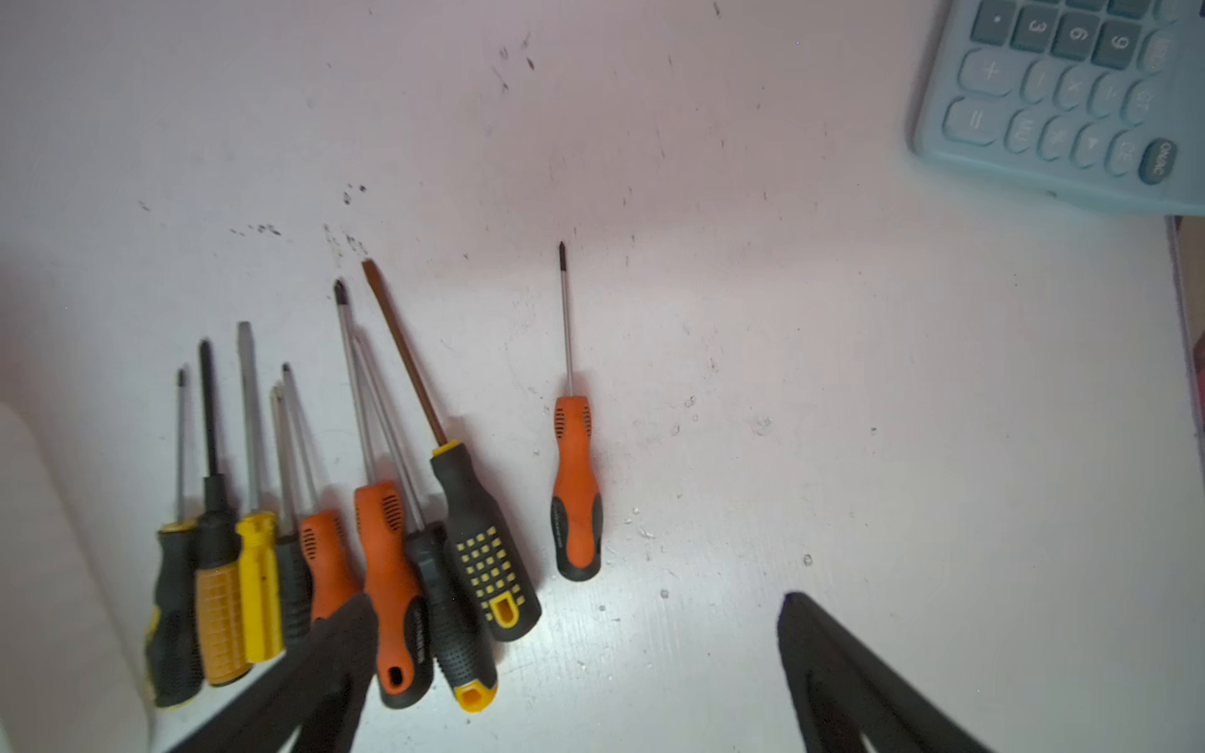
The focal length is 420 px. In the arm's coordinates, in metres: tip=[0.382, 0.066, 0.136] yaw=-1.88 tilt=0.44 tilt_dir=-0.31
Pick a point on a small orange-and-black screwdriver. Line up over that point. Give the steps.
Small orange-and-black screwdriver: at (575, 497)
Going straight down, the gripper lands at: (589, 484)
Error right in the picture ≈ -0.006 m
Error up in the picture ≈ -0.005 m
Picture right, in the arm's axes = (cos(yaw), sin(yaw)) = (cos(-1.88), sin(-1.88)) = (-0.304, -0.953)
Picture up, in the arm's axes = (-sin(yaw), cos(yaw)) = (0.953, -0.304)
Move = error right * picture right + error up * picture up = -0.006 * (-0.304, -0.953) + (-0.005) * (0.953, -0.304) = (-0.003, 0.007) m
Goal = tip + move = (0.382, 0.066) + (-0.003, 0.007) = (0.379, 0.073) m
Length of the move = sqrt((-0.003)^2 + 0.007^2) = 0.008 m
Lined up before moving (within 0.02 m)? 0.008 < 0.02, so yes
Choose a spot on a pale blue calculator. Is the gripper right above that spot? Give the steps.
Pale blue calculator: at (1074, 98)
Going straight down, the gripper lands at: (589, 484)
Error right in the picture ≈ 0.218 m
Error up in the picture ≈ 0.166 m
Picture right, in the arm's axes = (cos(yaw), sin(yaw)) = (cos(-1.88), sin(-1.88)) = (-0.304, -0.953)
Picture up, in the arm's axes = (-sin(yaw), cos(yaw)) = (0.953, -0.304)
Move = error right * picture right + error up * picture up = 0.218 * (-0.304, -0.953) + 0.166 * (0.953, -0.304) = (0.092, -0.258) m
Goal = tip + move = (0.382, 0.066) + (0.092, -0.258) = (0.474, -0.192) m
Length of the move = sqrt(0.092^2 + (-0.258)^2) = 0.274 m
Lined up (within 0.02 m)? 0.274 >= 0.02, so no
